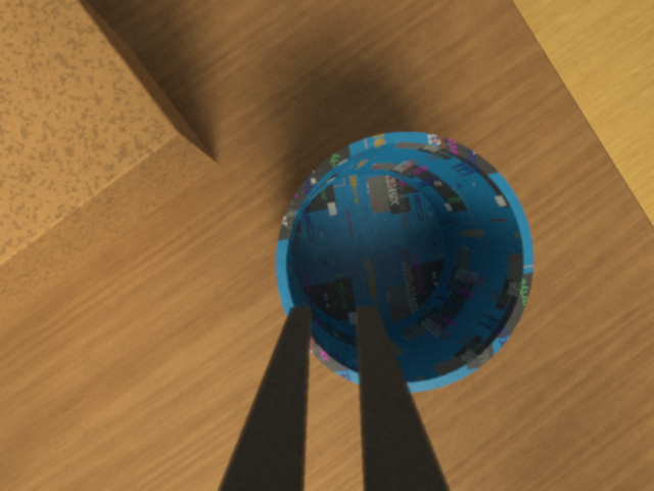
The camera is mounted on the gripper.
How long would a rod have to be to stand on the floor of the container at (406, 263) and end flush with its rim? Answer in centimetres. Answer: 11.0 cm
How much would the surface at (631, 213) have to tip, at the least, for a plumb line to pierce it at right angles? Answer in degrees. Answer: 0 degrees
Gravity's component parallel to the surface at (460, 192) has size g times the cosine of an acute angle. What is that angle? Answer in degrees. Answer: 1 degree
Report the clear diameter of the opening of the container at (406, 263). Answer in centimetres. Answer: 10.8 cm
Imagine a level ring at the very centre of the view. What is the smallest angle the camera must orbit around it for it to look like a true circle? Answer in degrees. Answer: 5 degrees
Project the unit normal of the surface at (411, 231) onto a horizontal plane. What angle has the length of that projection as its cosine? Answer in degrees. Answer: 90 degrees
